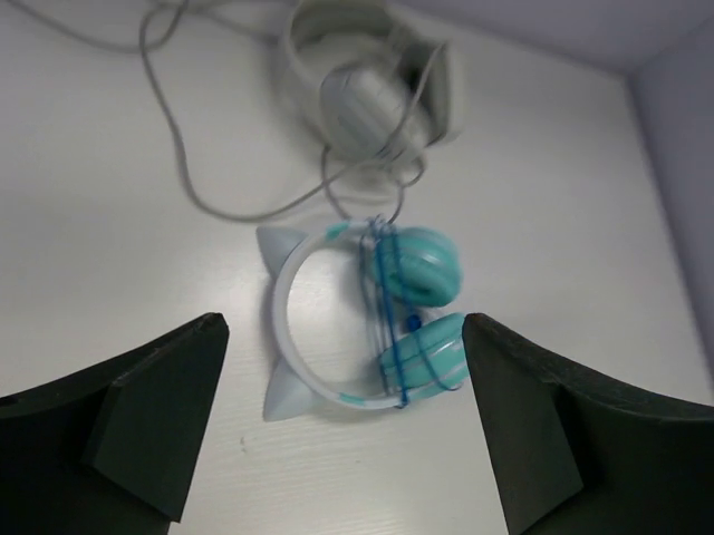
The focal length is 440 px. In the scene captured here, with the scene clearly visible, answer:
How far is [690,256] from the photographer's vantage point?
67.3 cm

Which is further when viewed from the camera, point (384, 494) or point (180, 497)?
point (384, 494)

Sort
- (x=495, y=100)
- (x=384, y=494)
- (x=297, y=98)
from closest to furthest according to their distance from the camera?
(x=384, y=494)
(x=297, y=98)
(x=495, y=100)

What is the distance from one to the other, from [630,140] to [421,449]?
630mm

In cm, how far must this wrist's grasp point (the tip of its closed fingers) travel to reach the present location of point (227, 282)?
25.7

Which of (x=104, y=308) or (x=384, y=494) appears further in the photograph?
(x=384, y=494)

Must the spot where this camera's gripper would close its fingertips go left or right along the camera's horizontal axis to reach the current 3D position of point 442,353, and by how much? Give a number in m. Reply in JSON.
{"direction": "right", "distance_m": 0.074}

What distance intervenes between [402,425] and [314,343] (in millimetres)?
116

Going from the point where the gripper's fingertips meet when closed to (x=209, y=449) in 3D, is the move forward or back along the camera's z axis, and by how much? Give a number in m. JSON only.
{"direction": "forward", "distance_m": 0.191}

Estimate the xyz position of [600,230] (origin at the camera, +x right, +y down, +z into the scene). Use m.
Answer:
(0.345, -0.063, 0.621)

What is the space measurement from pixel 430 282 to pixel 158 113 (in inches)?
11.46

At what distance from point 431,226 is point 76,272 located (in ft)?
1.12

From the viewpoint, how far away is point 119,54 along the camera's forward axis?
15.52 inches

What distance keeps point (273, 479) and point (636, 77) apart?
848 millimetres

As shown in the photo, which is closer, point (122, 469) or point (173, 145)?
point (122, 469)

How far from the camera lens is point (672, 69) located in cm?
70.0

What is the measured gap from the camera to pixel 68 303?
0.33 metres

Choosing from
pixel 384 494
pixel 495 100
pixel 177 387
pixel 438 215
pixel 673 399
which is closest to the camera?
pixel 673 399

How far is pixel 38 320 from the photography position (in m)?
0.32

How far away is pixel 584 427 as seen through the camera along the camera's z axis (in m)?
0.07

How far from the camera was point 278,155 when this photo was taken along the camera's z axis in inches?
17.15

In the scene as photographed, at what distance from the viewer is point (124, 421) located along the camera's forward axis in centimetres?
8.7

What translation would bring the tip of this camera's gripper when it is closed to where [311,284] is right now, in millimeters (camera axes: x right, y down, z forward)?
(-40, -6, 264)

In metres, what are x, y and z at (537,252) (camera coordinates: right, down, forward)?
(0.225, -0.027, 0.554)

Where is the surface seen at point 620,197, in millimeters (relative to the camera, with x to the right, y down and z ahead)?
(400, -117, 664)

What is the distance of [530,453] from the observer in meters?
0.09

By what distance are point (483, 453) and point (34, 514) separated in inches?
17.34
